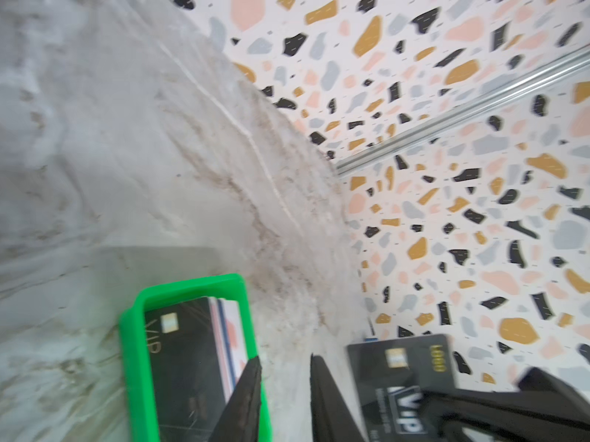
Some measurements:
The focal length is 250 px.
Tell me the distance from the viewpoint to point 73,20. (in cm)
~19.1 centimetres

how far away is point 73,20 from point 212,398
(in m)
~0.285 metres

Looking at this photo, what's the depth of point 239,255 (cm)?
~28.0 centimetres

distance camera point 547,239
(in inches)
~22.1 inches

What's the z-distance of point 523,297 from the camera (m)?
~0.564 metres

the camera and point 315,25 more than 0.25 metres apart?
yes

